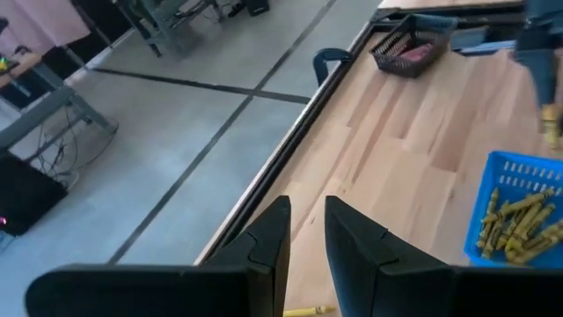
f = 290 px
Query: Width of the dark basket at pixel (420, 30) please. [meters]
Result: roughly 0.159 m
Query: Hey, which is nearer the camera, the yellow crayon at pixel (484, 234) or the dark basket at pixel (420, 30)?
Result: the yellow crayon
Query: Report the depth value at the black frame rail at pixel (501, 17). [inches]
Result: roughly 23.0 in
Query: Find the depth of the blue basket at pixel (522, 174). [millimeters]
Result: roughly 358 mm
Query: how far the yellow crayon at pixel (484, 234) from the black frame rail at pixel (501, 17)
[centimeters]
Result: roughly 49.8 cm
